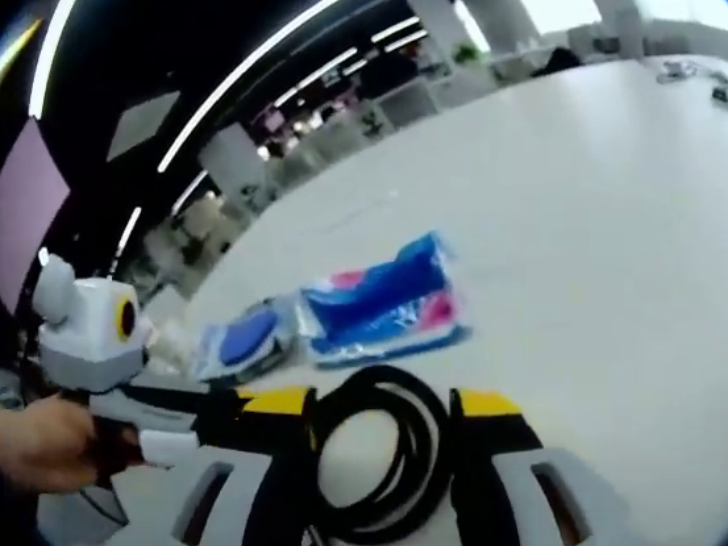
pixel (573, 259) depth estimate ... 6 inches
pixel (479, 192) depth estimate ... 11 inches
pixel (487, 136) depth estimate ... 16 inches
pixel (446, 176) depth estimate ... 15 inches
